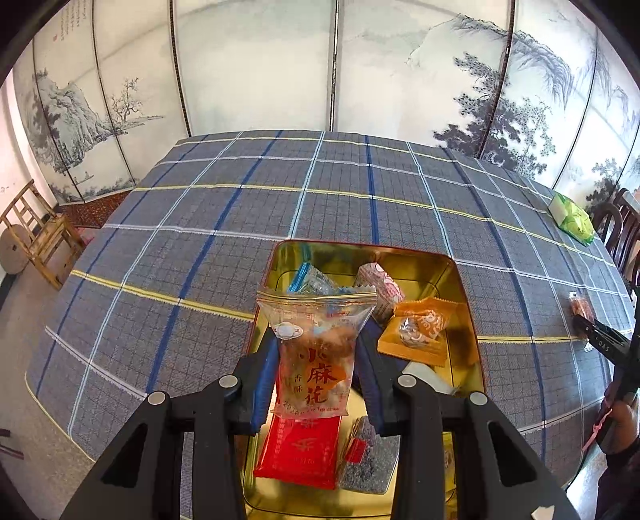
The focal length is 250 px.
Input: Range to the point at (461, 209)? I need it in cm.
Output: 35.6 cm
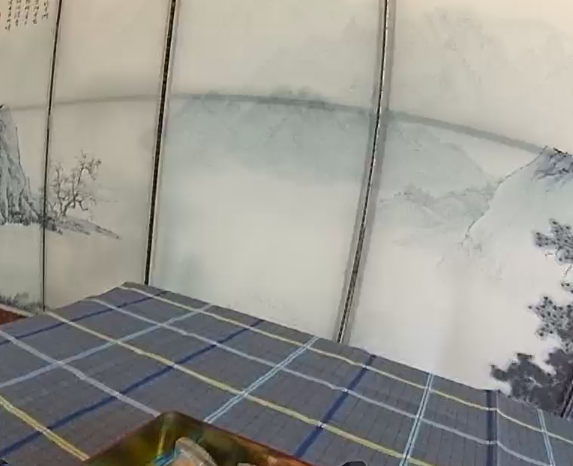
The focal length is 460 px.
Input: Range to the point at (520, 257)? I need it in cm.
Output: 78.6 cm
